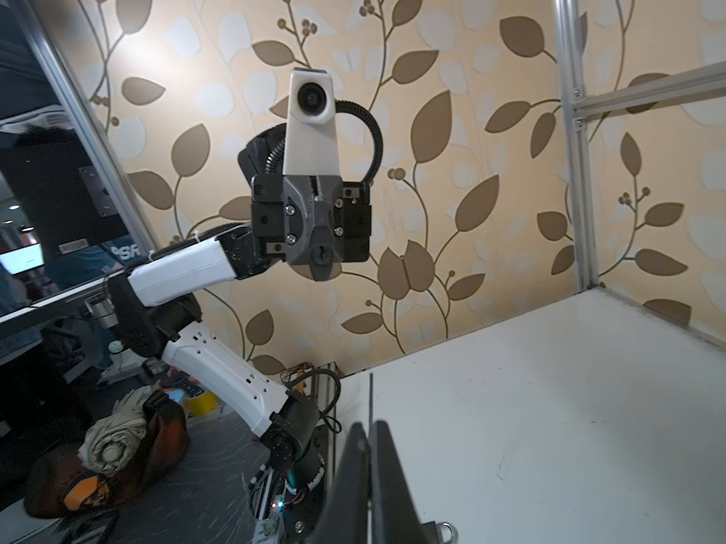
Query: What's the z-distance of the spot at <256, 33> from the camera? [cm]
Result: About 62.4cm from the camera.
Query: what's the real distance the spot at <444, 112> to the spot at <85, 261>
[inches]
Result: Looks like 38.6in.
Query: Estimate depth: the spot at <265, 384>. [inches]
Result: About 19.7in from the camera.
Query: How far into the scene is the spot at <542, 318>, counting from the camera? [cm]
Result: It's roughly 73.4cm from the lens.
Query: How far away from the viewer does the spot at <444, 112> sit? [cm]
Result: Its depth is about 69.2cm.
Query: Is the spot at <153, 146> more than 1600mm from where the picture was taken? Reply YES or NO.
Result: NO
